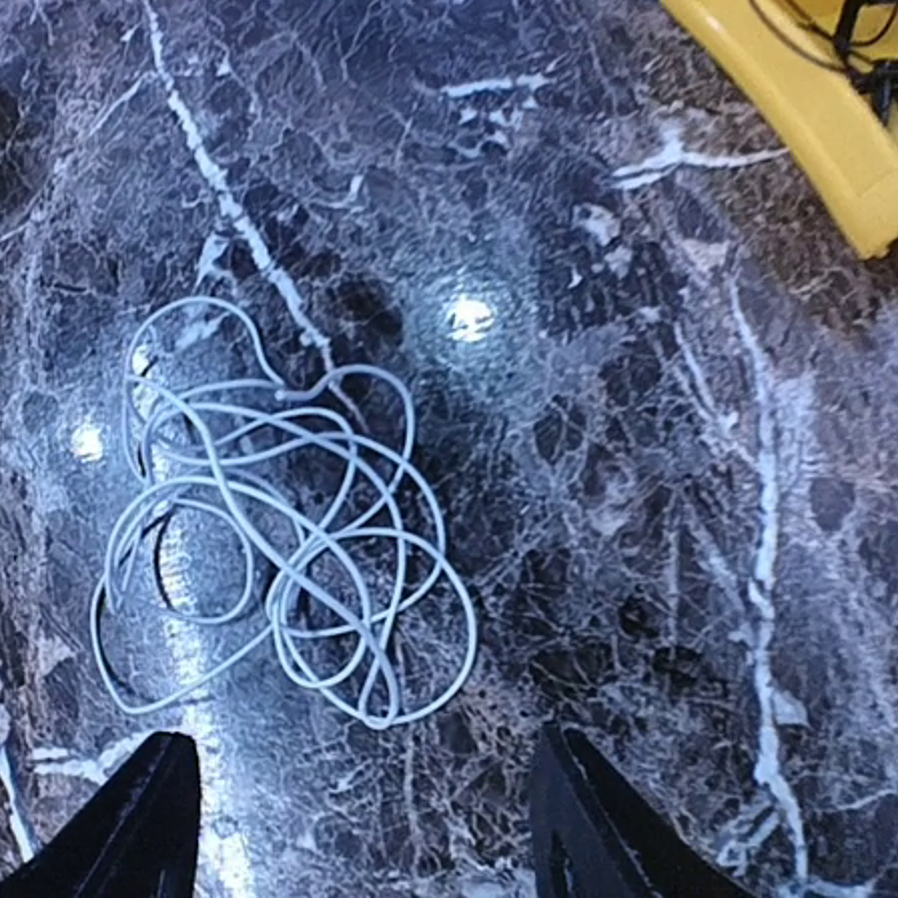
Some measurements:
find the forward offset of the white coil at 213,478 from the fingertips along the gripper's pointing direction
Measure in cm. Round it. 12 cm
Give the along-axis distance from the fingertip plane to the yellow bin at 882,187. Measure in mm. 97 mm
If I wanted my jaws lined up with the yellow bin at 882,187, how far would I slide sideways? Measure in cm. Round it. right: 14 cm
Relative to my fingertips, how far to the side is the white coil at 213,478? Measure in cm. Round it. left: 5 cm
